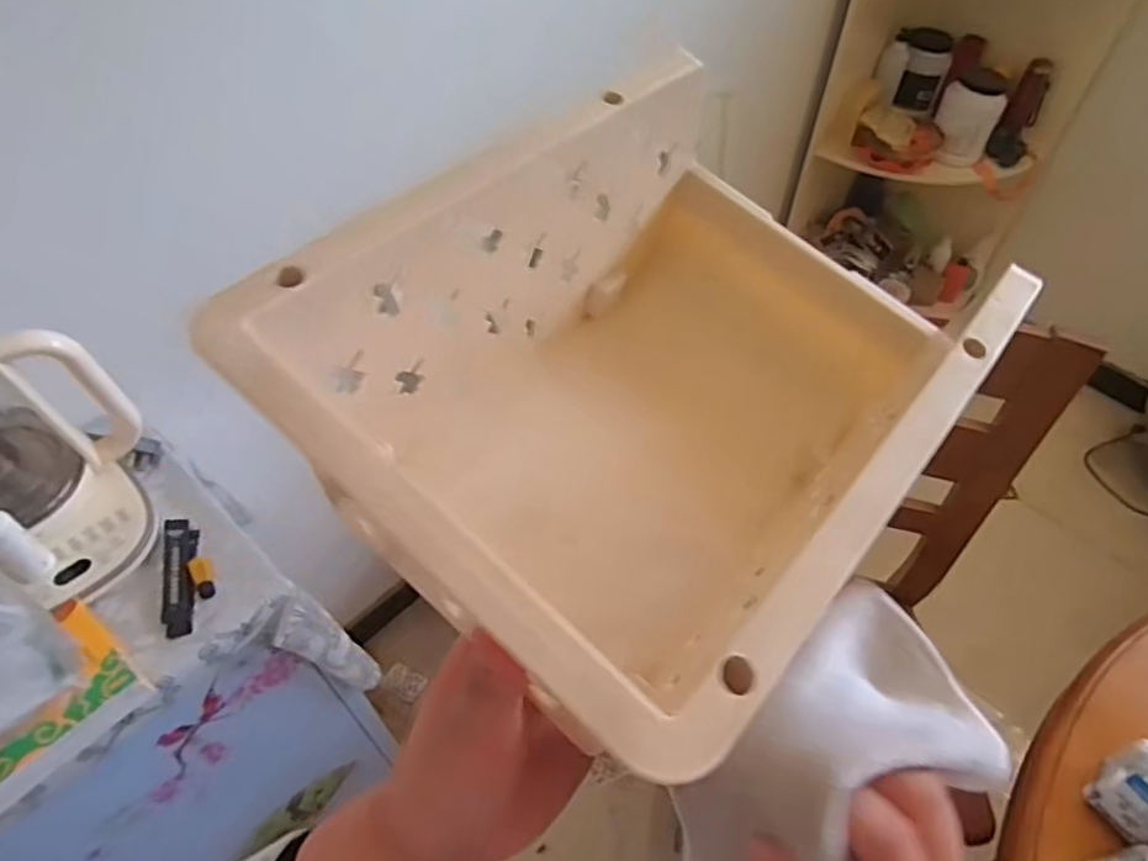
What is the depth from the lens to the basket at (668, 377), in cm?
29.0
